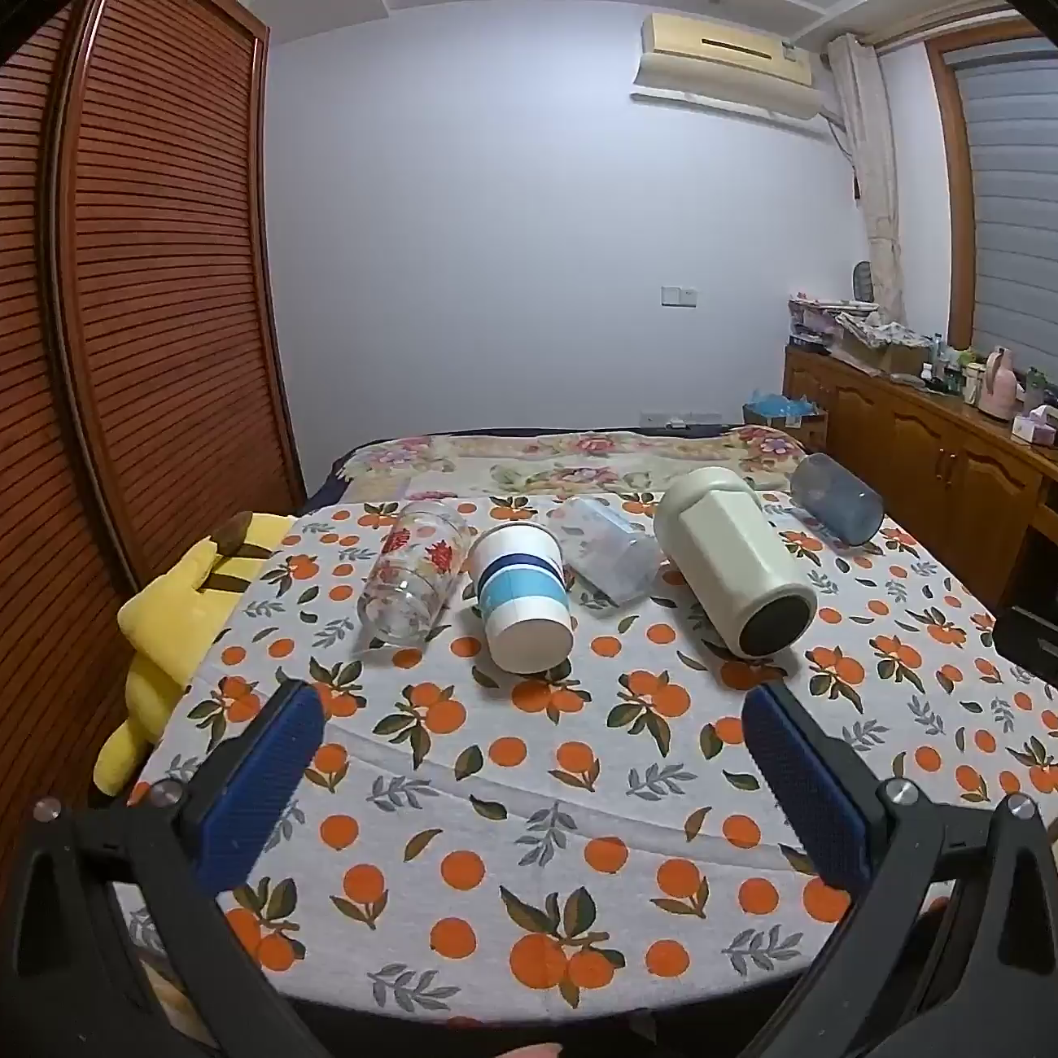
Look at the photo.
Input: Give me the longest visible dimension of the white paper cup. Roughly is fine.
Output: 4 inches
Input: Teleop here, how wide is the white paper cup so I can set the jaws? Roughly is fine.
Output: 2 inches
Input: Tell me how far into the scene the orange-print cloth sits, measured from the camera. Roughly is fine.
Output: 8 inches
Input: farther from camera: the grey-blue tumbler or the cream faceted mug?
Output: The grey-blue tumbler
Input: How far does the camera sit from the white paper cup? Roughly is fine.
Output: 12 inches
